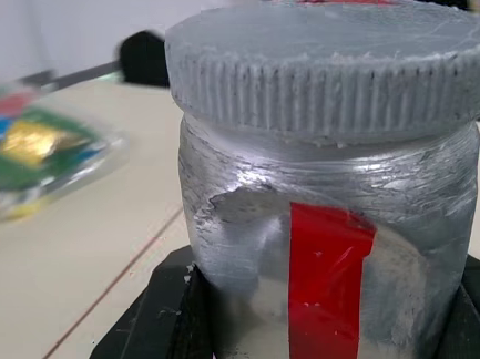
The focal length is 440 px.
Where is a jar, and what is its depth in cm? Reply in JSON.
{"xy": [329, 133], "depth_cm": 5.5}
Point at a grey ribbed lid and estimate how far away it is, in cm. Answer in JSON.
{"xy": [400, 70], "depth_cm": 5.3}
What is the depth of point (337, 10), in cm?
7.7
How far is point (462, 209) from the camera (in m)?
0.065
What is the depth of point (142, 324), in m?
0.067
